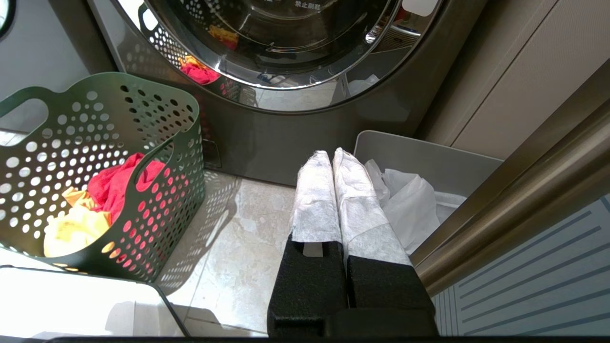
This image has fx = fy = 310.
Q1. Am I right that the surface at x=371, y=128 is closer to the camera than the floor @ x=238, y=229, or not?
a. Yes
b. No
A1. a

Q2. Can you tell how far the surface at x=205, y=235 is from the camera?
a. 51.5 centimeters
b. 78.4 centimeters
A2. b

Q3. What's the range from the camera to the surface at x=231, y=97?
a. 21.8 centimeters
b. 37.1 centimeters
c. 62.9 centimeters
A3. c

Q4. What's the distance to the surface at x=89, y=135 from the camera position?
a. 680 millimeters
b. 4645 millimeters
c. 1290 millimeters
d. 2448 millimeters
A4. a

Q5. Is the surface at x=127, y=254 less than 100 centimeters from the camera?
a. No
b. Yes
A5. b

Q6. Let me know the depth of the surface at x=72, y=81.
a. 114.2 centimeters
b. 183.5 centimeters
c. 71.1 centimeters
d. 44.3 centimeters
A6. c

